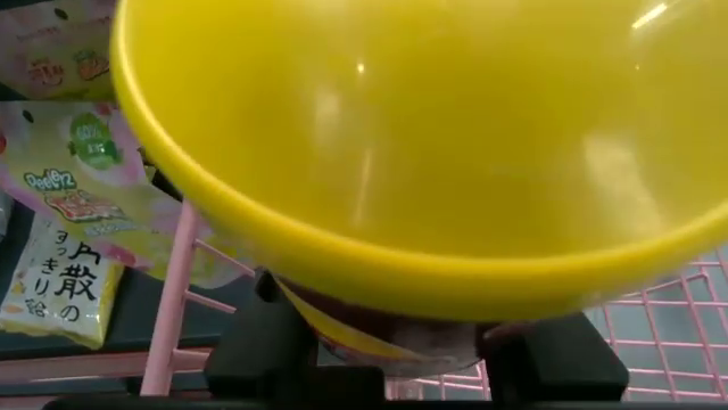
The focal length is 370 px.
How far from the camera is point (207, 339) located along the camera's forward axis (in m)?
0.352

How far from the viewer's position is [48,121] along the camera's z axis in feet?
0.736

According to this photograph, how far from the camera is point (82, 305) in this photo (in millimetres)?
369

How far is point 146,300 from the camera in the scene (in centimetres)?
37.5

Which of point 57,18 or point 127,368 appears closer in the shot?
point 57,18

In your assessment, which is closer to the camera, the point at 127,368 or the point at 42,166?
the point at 42,166

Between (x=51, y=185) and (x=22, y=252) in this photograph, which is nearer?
(x=51, y=185)

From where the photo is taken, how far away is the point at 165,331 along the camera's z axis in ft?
0.405

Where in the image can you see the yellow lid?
(397, 136)

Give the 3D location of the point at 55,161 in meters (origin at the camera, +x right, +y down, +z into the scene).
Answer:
(-0.198, -0.028, 0.237)

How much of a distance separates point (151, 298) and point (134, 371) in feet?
0.241

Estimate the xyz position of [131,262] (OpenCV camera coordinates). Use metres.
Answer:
(-0.201, 0.050, 0.322)

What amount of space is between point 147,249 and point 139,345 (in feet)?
0.408

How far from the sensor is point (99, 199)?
247mm

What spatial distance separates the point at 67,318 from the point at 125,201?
224 mm

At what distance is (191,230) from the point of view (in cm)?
14.2

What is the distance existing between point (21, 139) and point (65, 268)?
0.640ft

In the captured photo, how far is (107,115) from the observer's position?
20.9cm
